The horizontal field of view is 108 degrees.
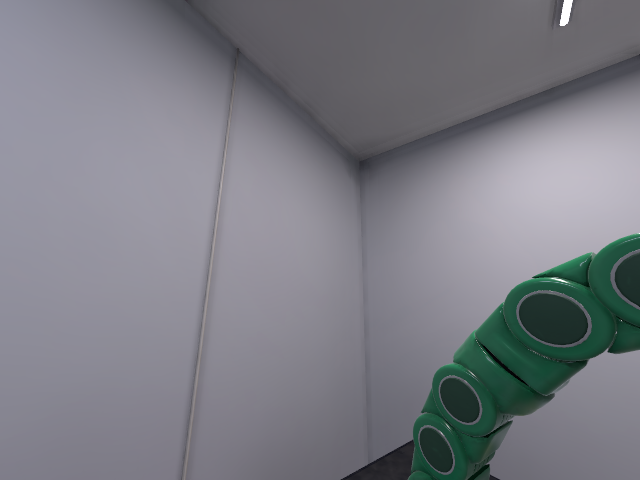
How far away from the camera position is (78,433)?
0.592m

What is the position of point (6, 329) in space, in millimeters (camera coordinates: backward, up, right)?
(-529, -202, -707)

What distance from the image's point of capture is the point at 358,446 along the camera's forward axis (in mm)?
1519

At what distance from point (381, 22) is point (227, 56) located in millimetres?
730

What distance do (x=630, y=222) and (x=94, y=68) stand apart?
2.207m

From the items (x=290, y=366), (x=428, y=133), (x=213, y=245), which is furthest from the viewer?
(x=428, y=133)

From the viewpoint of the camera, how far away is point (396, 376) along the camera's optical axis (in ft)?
5.175

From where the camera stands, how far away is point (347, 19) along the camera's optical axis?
104.7 cm

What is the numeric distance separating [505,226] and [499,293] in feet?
1.282

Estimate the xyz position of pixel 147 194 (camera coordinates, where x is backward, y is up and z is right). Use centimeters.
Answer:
(-78.3, 15.2, -57.6)

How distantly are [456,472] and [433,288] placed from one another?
4.522 feet

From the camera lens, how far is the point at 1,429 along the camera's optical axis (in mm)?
507

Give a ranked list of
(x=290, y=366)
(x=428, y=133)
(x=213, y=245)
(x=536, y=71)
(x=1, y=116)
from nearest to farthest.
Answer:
(x=1, y=116)
(x=213, y=245)
(x=290, y=366)
(x=536, y=71)
(x=428, y=133)

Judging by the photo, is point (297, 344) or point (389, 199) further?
point (389, 199)

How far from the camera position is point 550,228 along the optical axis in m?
1.252

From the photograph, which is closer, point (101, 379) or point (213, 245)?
point (101, 379)

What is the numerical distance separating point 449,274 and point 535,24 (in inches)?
50.39

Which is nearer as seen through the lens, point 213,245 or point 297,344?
point 213,245

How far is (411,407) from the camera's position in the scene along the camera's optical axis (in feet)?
4.877

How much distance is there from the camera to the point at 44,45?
0.640 meters

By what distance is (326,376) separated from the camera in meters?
1.367

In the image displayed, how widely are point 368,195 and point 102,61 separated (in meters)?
1.680

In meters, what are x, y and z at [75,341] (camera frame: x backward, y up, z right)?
(-0.609, -0.264, -0.635)
